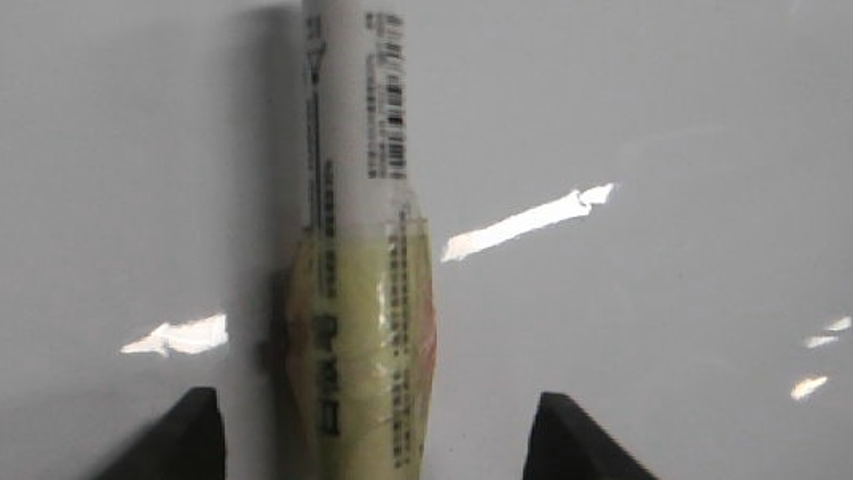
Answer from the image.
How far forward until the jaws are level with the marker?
1.1 centimetres
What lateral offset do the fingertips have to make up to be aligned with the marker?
0.3 centimetres to the left
